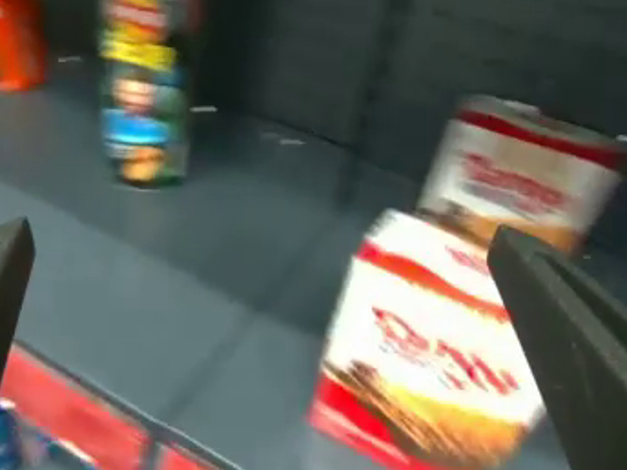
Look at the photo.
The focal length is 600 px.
Find the depth of the point at (214, 343).
(A) 406 millimeters (B) 202 millimeters
Answer:
(A) 406 millimeters
What's the distance to the point at (493, 341) from the camera position?
(A) 966 millimeters (B) 287 millimeters (C) 526 millimeters
Answer:
(B) 287 millimeters
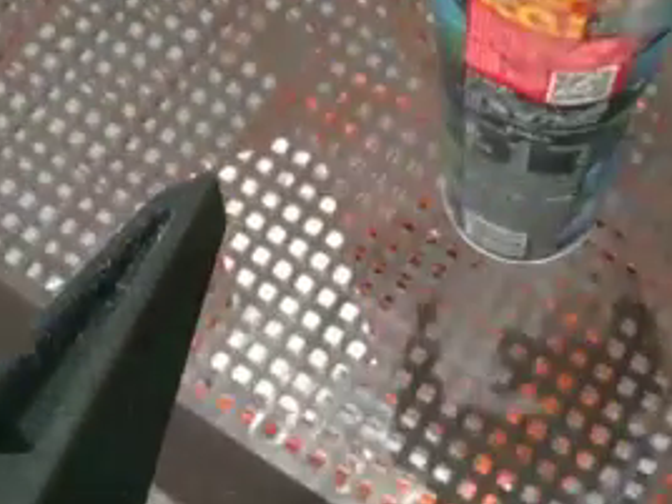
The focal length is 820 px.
Find the depth of the point at (485, 216).
(A) 78 millimeters (B) 123 millimeters (C) 193 millimeters (D) 303 millimeters
Answer:
(D) 303 millimeters
What's the distance to the point at (527, 169) from the camera position?
(A) 68 millimeters (B) 446 millimeters (C) 127 millimeters (D) 238 millimeters
Answer:
(D) 238 millimeters
